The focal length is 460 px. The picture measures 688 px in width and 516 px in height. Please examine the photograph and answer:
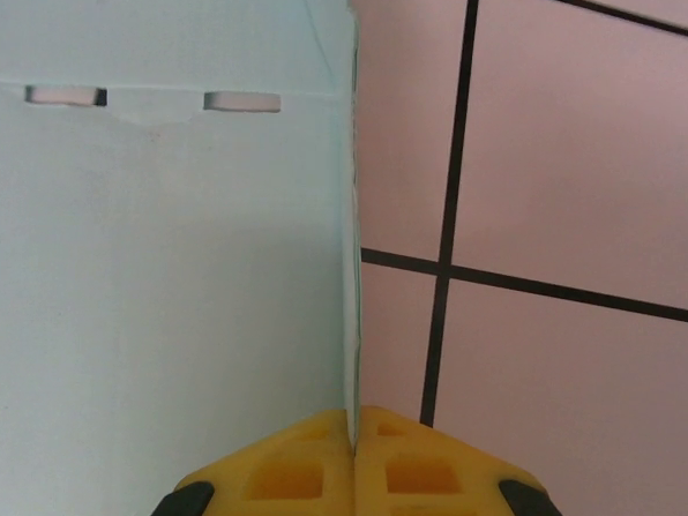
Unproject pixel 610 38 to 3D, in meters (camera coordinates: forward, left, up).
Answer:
(0.155, -0.090, 0.074)

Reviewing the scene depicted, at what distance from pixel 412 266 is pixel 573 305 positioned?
0.050 m

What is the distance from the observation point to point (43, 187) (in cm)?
11.3

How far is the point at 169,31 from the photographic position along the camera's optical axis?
0.413 feet

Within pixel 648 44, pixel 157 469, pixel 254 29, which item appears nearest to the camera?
pixel 157 469

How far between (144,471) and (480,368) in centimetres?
8.9

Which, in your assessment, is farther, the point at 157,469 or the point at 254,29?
the point at 254,29

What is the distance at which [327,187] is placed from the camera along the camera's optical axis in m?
0.124

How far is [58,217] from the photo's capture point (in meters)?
0.112

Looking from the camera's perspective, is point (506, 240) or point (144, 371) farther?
point (506, 240)

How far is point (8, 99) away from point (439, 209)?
11.8 cm

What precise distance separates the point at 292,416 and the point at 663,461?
108 millimetres

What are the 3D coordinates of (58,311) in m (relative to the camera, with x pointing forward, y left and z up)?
(0.108, 0.069, -0.013)

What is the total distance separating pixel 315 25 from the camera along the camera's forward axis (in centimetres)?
13.3

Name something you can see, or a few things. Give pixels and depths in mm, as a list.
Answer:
- card (147, 274): 113 mm

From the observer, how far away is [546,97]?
146mm

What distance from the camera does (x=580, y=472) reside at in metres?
0.125

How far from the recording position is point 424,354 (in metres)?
0.123
